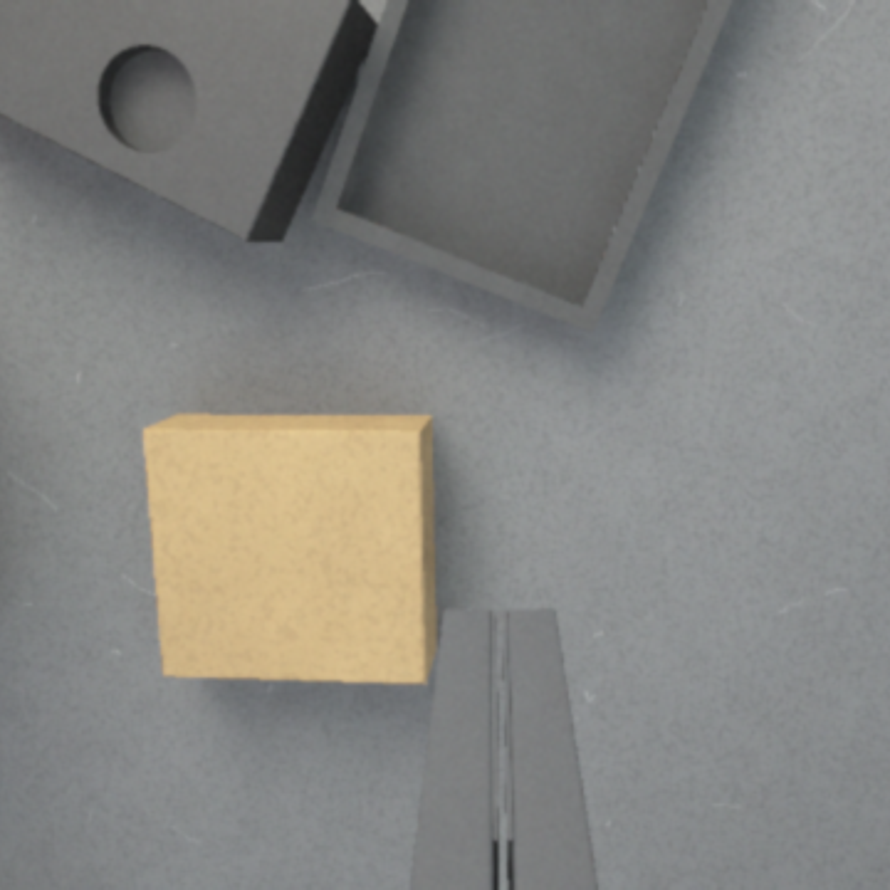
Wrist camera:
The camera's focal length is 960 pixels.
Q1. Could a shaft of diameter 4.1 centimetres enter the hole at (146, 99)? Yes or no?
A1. No

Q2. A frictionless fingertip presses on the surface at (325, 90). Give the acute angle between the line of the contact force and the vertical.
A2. 89°

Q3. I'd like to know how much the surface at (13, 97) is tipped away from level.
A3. 0°

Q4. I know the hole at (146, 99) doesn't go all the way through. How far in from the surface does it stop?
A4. 0.8 centimetres

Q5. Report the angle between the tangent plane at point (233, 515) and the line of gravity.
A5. 90°

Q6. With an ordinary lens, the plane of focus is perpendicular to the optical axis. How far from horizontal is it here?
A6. 13°

